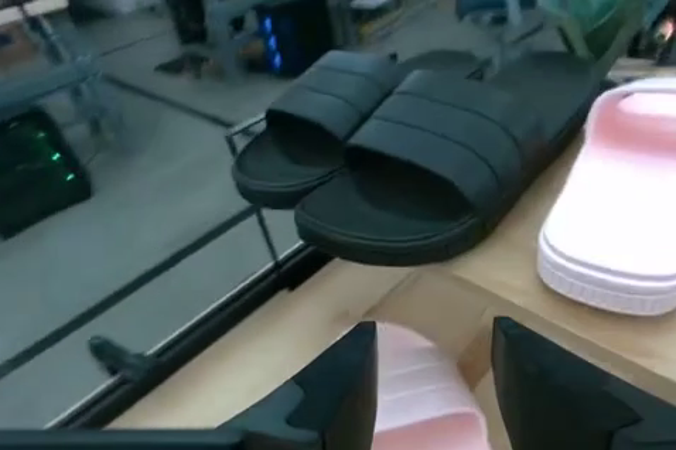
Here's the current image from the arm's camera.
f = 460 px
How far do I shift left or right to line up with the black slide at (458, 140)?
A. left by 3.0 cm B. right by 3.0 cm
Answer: B. right by 3.0 cm
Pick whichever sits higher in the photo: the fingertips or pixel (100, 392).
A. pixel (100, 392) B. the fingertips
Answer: B. the fingertips
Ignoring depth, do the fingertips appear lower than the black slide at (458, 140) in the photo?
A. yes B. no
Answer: A. yes
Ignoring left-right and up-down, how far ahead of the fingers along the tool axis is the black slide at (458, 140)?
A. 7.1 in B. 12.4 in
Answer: A. 7.1 in
